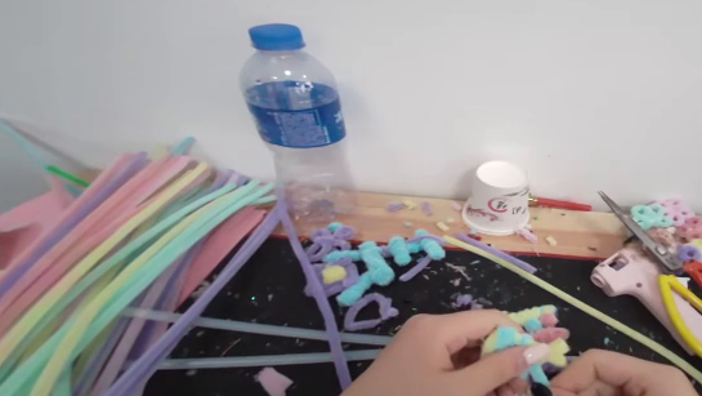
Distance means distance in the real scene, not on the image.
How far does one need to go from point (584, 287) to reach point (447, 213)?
16.3 centimetres

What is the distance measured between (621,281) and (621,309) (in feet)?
0.102

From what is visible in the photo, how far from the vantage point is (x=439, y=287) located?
0.347m

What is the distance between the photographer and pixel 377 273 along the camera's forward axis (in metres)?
0.355

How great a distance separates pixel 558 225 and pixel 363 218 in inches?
7.78

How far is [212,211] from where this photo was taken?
1.398 ft

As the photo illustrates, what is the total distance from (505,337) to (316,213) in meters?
0.258

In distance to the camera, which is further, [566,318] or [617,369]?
[566,318]

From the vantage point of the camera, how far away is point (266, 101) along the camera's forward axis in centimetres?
36.4

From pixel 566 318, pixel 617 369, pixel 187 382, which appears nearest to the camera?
pixel 617 369

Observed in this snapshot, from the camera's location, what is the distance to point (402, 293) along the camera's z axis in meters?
0.350

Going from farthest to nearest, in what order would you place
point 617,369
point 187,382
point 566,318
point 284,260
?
point 284,260
point 187,382
point 566,318
point 617,369

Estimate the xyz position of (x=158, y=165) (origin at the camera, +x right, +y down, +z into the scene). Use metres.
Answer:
(-0.159, -0.042, 0.450)

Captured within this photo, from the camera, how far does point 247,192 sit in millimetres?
458

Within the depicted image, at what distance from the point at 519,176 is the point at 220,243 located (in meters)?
0.273

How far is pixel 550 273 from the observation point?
0.335 meters

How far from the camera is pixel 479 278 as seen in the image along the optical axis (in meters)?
0.346

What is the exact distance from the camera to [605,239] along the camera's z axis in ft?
1.179

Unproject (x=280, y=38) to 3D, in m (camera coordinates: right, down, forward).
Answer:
(-0.045, -0.142, 0.293)

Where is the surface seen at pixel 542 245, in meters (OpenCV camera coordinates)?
(0.177, 0.064, 0.365)

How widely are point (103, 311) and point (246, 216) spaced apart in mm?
137

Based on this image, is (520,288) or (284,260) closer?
(520,288)
